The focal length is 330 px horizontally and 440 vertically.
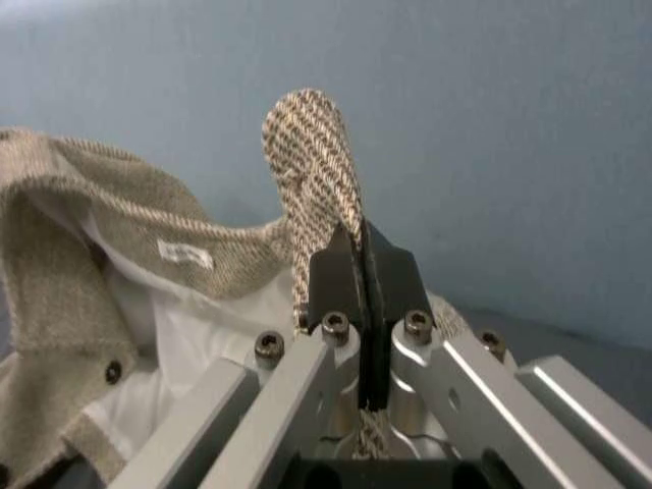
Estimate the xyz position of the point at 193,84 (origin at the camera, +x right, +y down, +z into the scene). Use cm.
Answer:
(-20.5, -19.2, 52.4)

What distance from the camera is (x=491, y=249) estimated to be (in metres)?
0.410

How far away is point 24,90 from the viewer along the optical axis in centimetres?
75.6

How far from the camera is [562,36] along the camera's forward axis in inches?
11.88

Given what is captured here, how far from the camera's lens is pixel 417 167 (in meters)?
0.411

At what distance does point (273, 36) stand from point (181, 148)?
0.853ft

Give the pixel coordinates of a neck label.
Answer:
(183, 254)

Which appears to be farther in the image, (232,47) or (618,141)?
(232,47)

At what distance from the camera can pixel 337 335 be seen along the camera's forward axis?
8.9 centimetres

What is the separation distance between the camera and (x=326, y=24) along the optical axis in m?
0.396

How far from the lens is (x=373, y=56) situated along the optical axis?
38.5cm

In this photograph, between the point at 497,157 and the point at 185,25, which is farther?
the point at 185,25

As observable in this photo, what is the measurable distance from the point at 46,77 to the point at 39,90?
5.3cm

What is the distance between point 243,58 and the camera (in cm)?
46.5

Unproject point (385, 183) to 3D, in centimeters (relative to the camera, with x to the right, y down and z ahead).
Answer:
(8.4, -6.1, 44.0)

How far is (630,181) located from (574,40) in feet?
0.395

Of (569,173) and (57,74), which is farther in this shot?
(57,74)

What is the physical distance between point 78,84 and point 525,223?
0.806m
